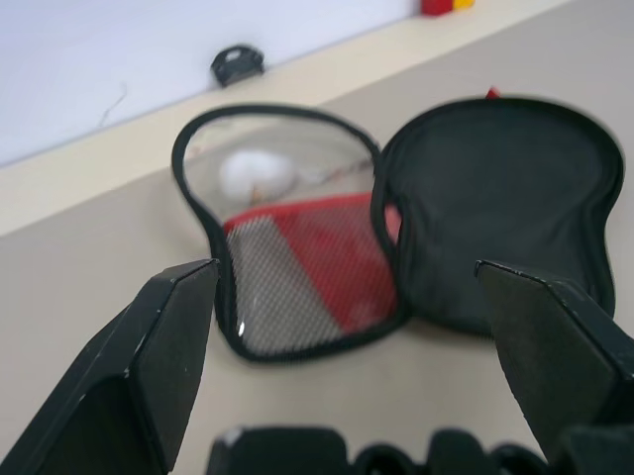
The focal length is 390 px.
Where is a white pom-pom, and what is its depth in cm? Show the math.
Pixel: (254, 175)
Edges: (219, 177), (296, 177)
Apparent size = 296 − 219 = 77 px
Actual size ≈ 6.0 cm
Distance from the camera = focal length × actual size / apparent size = 390 × 6.0 / 77 = 30.4 cm
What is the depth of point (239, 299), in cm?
24.0
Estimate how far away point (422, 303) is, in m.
0.21
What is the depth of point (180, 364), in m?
0.07
